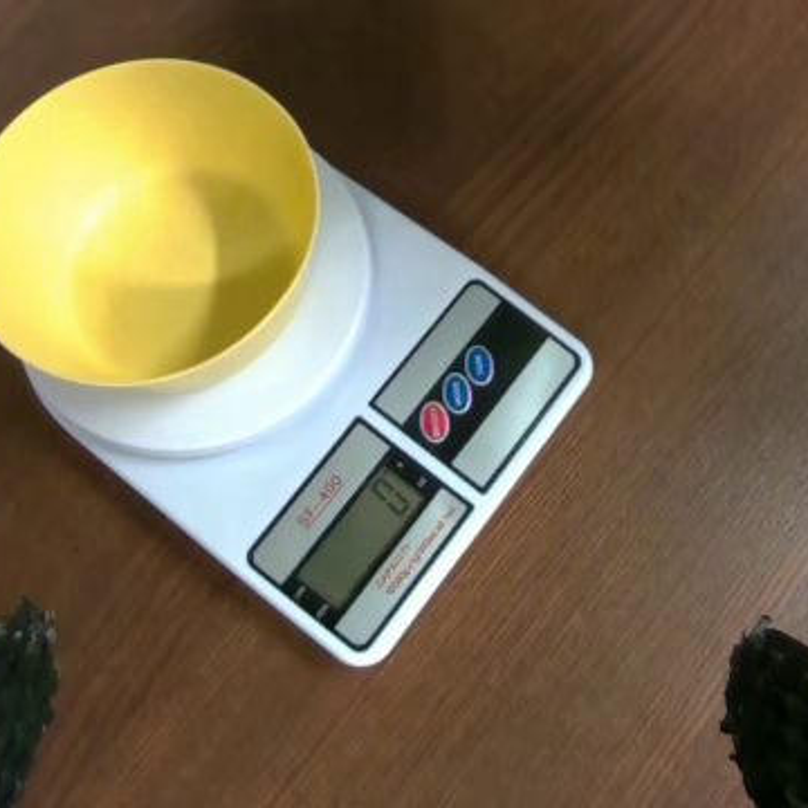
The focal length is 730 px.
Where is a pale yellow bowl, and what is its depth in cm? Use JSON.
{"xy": [144, 203], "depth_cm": 28.6}
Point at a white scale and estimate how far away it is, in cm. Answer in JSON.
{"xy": [335, 467], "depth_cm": 27.5}
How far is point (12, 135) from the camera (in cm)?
24.8
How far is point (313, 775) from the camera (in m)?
0.265
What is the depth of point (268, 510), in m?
0.270
